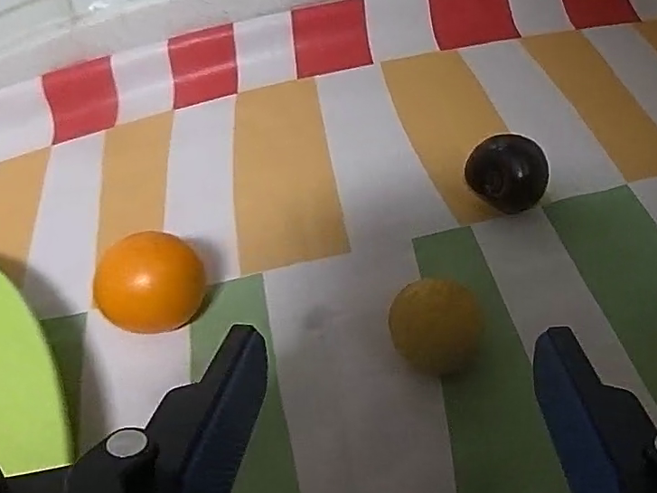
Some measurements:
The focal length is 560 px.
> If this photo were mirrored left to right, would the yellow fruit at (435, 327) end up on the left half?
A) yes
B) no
A
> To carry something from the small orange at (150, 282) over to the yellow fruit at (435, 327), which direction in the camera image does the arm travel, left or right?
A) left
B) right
B
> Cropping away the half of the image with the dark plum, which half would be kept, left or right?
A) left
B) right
A
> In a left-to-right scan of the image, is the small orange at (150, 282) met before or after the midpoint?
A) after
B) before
B
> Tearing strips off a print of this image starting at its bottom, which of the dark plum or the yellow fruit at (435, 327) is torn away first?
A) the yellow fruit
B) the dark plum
A
